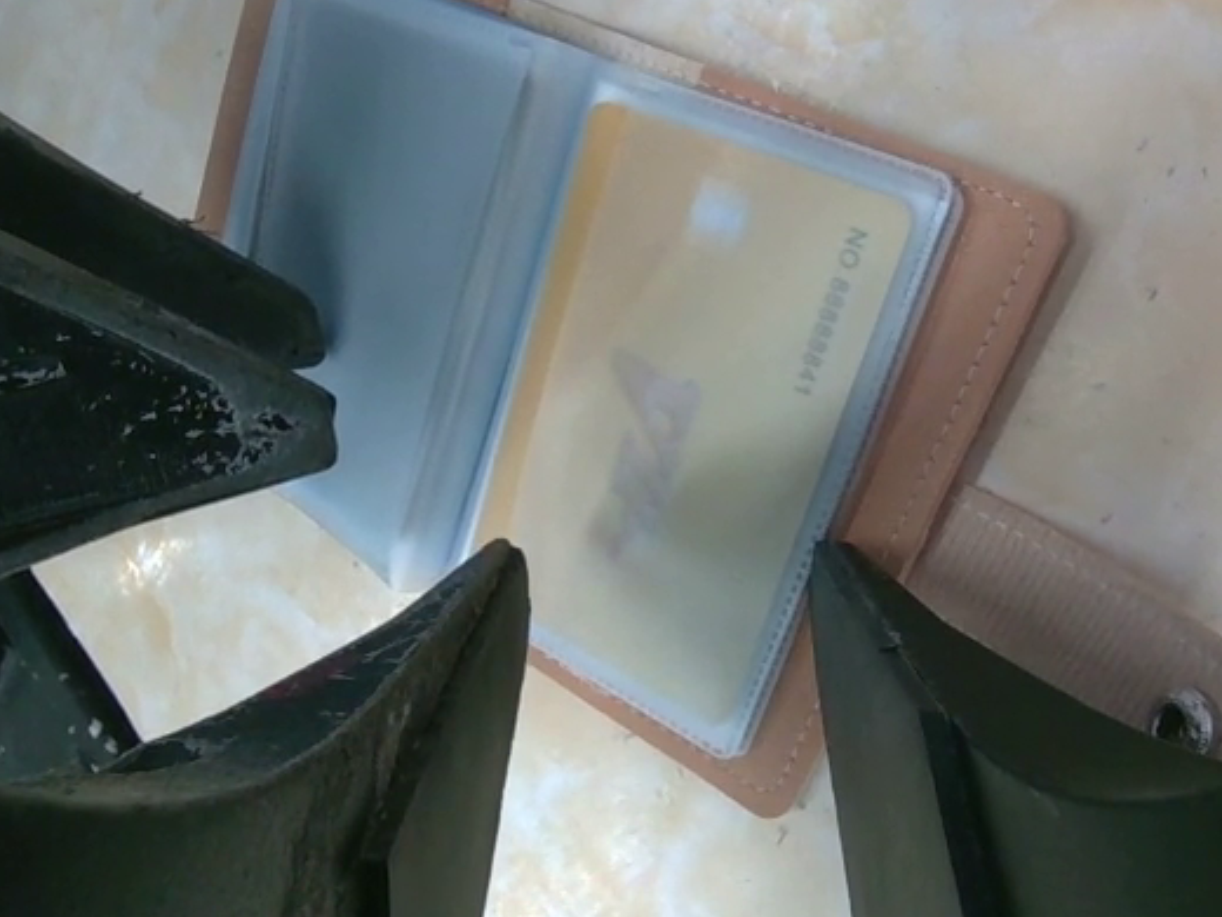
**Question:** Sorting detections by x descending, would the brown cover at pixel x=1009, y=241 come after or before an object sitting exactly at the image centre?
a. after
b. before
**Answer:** b

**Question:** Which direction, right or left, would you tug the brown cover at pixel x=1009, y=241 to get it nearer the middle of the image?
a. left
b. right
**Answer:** a

